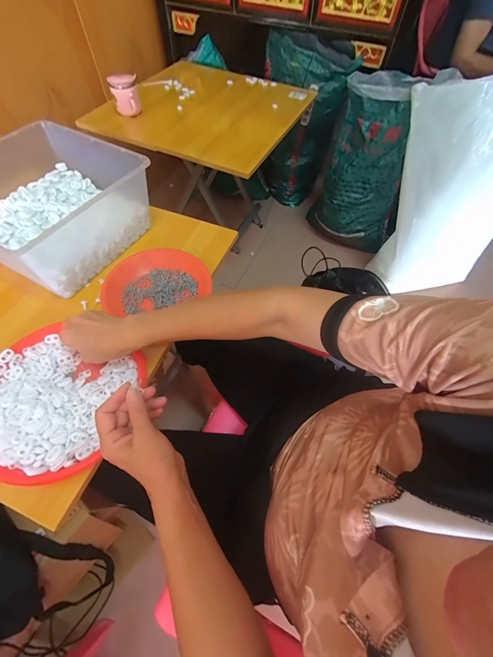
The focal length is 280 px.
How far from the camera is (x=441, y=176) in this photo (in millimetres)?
952

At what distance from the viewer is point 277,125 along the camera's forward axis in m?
1.081

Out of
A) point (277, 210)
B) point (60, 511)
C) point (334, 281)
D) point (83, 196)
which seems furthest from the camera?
point (277, 210)

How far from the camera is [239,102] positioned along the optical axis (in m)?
1.073

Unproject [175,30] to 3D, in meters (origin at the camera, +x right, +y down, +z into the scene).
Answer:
(-0.259, -1.088, 1.025)

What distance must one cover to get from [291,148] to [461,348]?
127.7cm

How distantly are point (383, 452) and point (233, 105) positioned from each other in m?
1.301

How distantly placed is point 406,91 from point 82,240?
921mm

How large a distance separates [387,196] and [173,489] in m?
1.144

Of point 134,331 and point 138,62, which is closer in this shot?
point 134,331

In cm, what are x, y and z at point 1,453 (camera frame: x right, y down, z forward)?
(-31.8, 16.3, 36.5)

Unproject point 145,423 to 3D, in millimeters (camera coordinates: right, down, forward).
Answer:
(-116, 109, 322)

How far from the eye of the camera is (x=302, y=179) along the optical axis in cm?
132.9

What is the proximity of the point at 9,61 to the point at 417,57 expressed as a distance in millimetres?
1352

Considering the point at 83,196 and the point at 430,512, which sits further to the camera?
the point at 83,196

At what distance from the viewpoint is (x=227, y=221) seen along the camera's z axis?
1.392m

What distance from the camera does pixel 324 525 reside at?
279 millimetres

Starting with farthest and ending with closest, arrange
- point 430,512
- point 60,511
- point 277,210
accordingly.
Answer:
point 277,210, point 60,511, point 430,512

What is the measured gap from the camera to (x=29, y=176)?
0.590m

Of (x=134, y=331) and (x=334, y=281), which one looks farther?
(x=334, y=281)

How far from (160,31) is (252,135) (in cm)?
46.4

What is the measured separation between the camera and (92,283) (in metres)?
0.544

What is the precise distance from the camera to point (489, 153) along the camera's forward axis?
0.839 m
